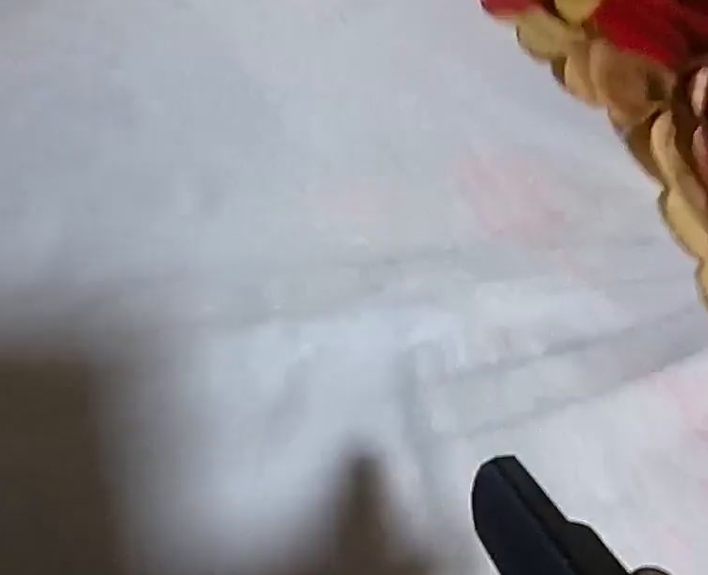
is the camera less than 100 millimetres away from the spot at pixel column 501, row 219 no
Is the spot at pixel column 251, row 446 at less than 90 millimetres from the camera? no
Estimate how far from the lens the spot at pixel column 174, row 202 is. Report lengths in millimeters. Looks like 221 millimetres.
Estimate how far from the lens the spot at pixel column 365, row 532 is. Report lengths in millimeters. The spot at pixel column 365, row 532 sits about 172 millimetres away.
